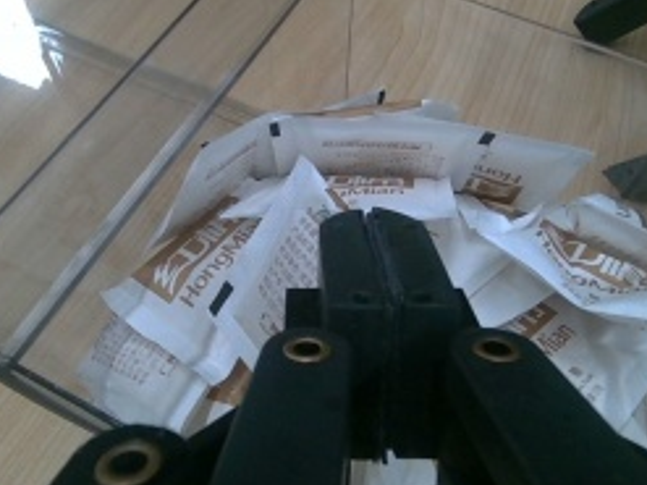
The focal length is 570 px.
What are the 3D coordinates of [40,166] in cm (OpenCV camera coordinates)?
(-12.7, -3.4, 25.1)

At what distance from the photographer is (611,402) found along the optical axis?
5.79 inches

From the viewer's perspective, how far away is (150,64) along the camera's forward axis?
286 mm

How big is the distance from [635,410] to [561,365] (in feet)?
0.07

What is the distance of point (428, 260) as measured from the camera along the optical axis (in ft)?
0.31

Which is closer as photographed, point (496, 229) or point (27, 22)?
point (496, 229)

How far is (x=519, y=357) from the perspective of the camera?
0.07 metres

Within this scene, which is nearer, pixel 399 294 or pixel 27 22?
pixel 399 294

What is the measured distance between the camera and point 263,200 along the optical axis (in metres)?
0.18

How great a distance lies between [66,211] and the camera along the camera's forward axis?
0.798 ft

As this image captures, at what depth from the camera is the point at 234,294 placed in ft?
0.52

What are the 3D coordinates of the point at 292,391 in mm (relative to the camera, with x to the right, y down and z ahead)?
(-4, 17, 65)

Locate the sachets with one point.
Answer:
(383,197)

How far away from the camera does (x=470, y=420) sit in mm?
67

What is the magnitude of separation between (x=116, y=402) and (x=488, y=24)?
154mm

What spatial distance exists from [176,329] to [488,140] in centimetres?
11.1

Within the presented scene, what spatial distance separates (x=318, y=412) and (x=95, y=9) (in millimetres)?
309

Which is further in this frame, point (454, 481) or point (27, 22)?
point (27, 22)
